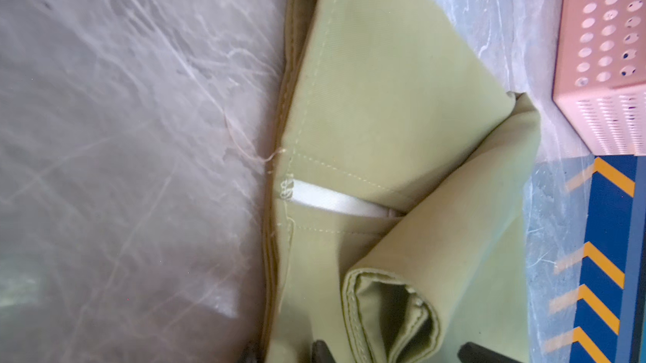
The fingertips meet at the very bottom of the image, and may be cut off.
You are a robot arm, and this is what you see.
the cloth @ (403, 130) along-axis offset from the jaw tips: 6 cm.
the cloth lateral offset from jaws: Right: 6 cm.
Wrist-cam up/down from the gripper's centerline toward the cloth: Up.
